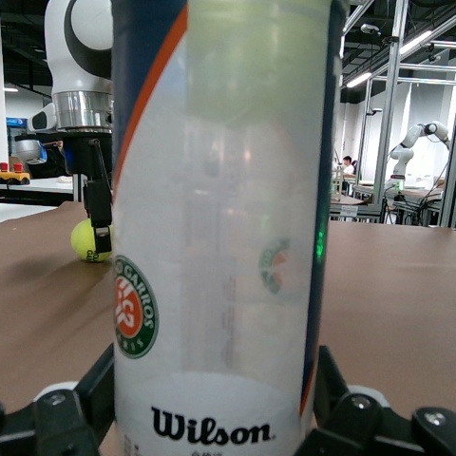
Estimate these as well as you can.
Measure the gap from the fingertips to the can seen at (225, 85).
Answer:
0.124 m
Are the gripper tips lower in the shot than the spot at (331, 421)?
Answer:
no
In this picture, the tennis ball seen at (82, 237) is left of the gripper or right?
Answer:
left
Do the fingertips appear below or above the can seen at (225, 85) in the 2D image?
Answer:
below
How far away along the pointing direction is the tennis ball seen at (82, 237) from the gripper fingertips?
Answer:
0.386 m
